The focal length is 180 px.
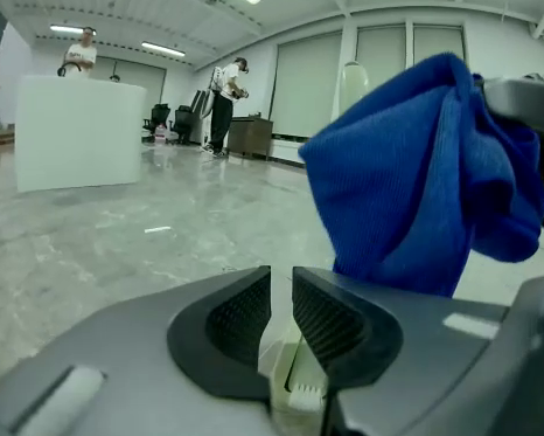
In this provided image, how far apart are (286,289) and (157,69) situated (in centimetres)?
706.0

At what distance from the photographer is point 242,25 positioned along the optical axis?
2.133 meters

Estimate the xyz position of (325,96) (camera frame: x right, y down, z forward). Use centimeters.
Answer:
(87.3, -197.9, 237.5)

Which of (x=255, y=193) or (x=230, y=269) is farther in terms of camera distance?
(x=255, y=193)

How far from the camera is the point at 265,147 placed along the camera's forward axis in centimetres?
309.2

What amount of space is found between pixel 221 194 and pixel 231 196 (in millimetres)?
66

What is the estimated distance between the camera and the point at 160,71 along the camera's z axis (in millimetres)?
3979

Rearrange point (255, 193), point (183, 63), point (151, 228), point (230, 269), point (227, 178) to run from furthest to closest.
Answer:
point (183, 63) > point (227, 178) > point (255, 193) > point (151, 228) > point (230, 269)

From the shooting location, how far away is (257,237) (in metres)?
0.614

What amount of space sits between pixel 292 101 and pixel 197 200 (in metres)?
2.932

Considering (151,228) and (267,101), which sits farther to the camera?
(267,101)

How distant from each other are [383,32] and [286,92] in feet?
6.614

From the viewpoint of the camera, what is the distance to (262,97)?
3089 millimetres

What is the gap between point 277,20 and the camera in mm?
2092

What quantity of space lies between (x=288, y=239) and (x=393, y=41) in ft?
10.376

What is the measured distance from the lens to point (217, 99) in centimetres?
216.3

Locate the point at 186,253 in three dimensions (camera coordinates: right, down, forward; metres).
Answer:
(-0.238, 0.103, 0.475)

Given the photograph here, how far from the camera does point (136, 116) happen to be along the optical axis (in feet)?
2.439

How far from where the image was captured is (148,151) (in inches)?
90.01

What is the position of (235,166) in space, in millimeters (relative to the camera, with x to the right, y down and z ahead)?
(-439, -595, 1986)

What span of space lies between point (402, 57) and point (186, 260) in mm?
3219

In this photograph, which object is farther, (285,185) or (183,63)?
(183,63)

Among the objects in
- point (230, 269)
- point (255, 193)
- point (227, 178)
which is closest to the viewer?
point (230, 269)
